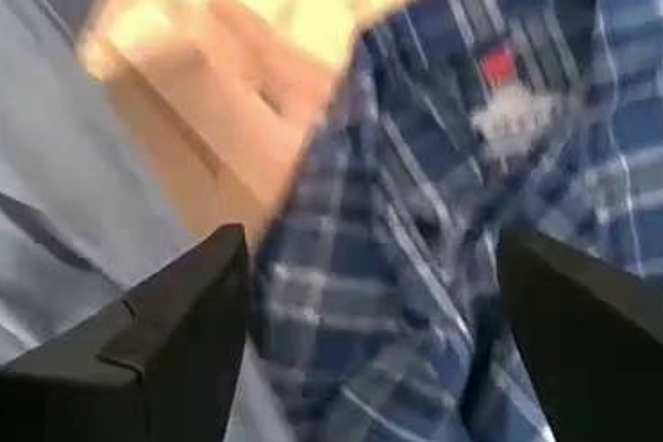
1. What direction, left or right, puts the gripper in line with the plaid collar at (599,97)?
right
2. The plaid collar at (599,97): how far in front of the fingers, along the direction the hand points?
about 13.8 cm
